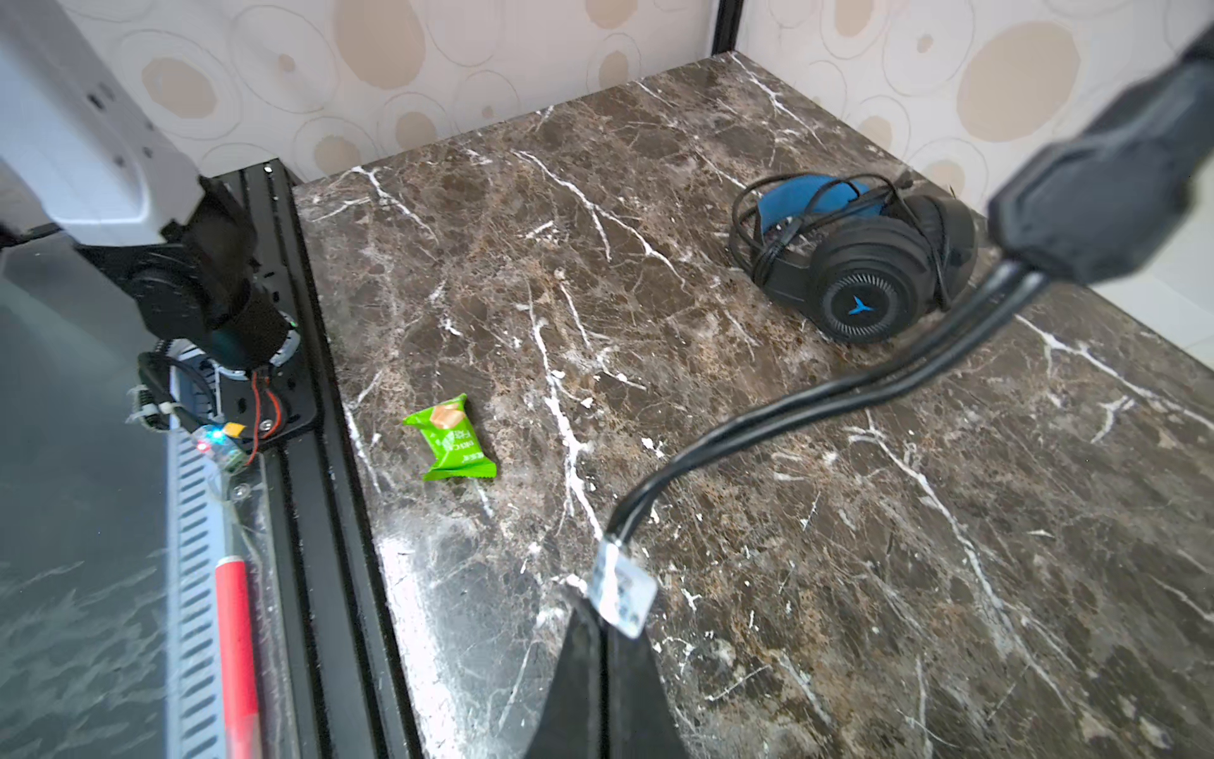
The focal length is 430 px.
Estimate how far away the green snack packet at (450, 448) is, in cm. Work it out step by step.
Physical span ≈ 5.8 cm
Edges: (433, 407), (462, 477)
Apparent span = √((462 − 433)² + (477 − 407)²) = 76 px
Depth = focal length × physical span / apparent span = 430 × 5.8 / 76 = 32.8 cm
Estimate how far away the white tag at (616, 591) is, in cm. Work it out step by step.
Physical span ≈ 1.2 cm
Edges: (597, 610), (642, 568)
Apparent span = √((642 − 597)² + (610 − 568)²) = 62 px
Depth = focal length × physical span / apparent span = 430 × 1.2 / 62 = 8.3 cm
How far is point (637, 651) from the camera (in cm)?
7.5
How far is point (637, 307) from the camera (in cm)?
43.0
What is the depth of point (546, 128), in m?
0.60
